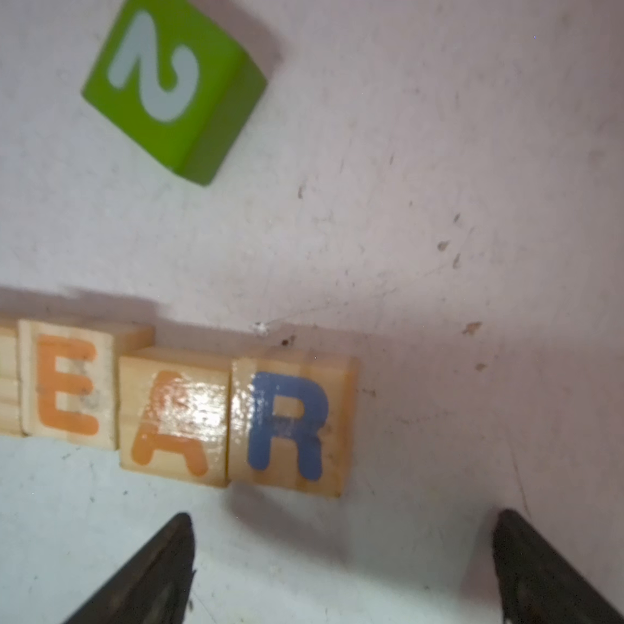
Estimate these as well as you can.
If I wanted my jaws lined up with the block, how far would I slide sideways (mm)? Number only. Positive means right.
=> -47
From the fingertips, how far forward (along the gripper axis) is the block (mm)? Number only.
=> 11
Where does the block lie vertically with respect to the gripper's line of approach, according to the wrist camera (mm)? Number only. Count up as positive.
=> 25
